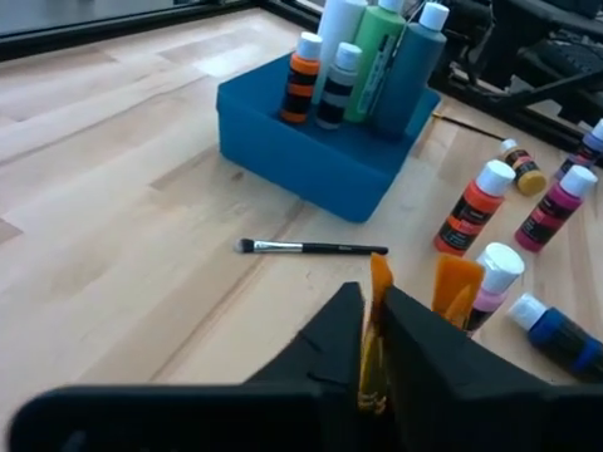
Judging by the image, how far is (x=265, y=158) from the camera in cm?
39.1

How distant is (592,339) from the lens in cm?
30.9

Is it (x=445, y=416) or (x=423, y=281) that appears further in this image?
(x=423, y=281)

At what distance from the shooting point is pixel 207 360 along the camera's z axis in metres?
0.260

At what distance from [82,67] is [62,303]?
31.9cm

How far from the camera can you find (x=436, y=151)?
1.795 feet

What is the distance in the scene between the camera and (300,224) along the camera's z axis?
1.224 ft

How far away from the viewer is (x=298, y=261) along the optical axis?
0.339 metres

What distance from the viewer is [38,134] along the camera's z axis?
0.373 meters

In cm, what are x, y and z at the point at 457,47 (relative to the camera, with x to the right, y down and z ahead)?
(27.6, -31.5, 69.5)

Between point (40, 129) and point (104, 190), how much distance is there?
0.097 metres

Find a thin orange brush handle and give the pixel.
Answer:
[371,358]

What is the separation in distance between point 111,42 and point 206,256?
0.374 m

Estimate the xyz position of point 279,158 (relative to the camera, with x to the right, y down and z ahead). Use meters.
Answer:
(-0.020, -0.063, 0.383)

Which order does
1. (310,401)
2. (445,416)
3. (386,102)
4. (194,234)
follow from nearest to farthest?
1. (310,401)
2. (445,416)
3. (194,234)
4. (386,102)

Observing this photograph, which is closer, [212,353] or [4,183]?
[212,353]

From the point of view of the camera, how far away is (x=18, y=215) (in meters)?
0.307

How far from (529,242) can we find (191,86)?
17.10 inches
